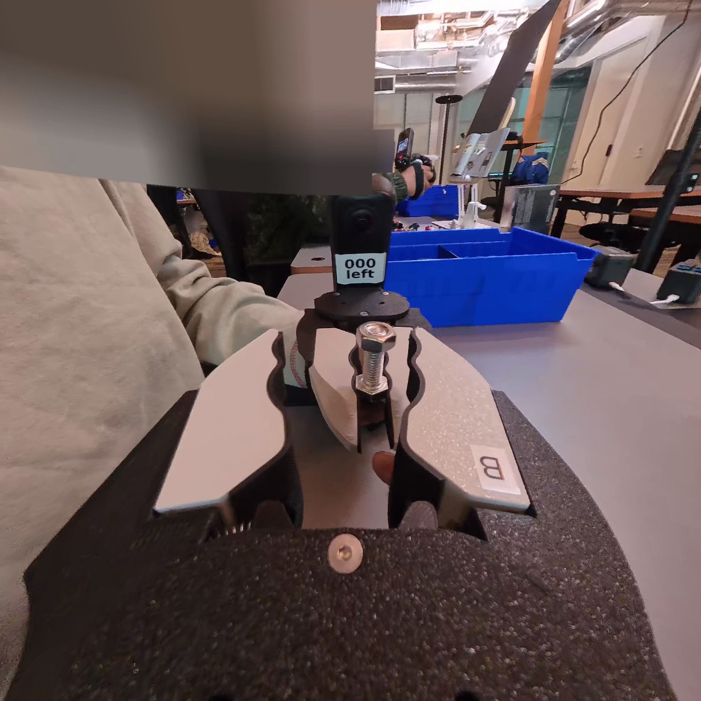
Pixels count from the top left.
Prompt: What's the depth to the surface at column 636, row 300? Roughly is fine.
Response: 0.48 m

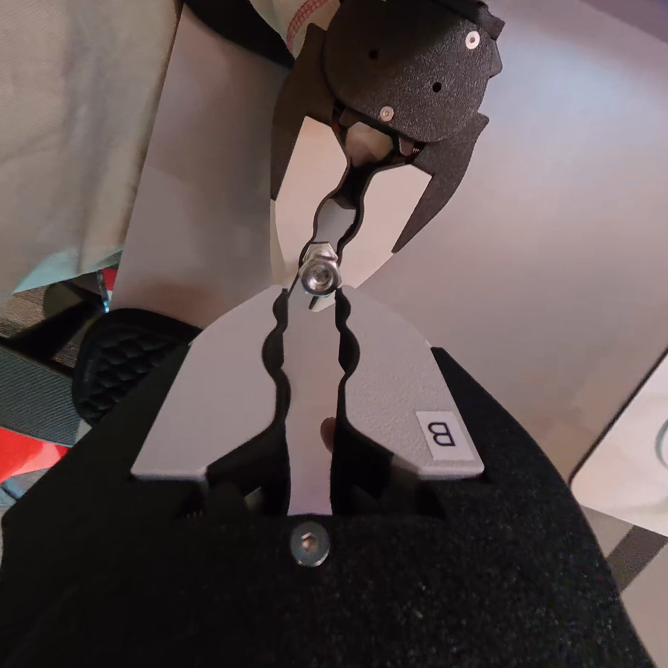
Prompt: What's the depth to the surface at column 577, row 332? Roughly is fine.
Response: 0.31 m

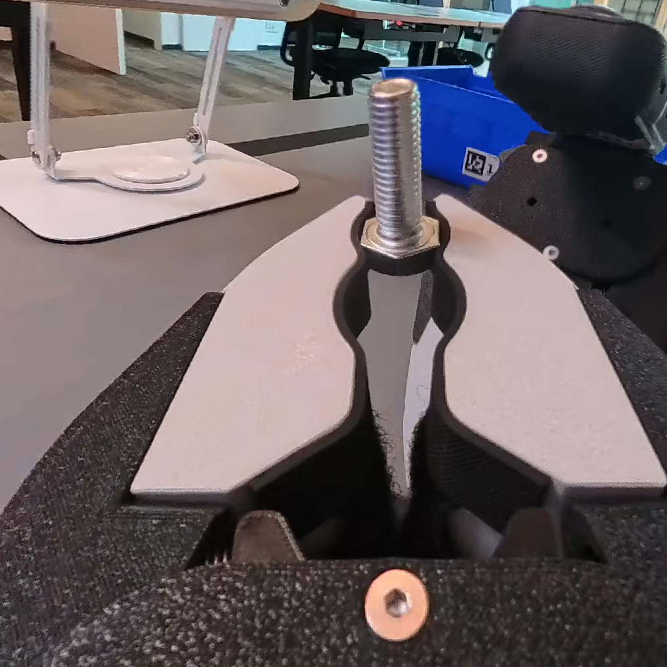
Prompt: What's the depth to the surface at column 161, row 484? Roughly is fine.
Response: 0.07 m

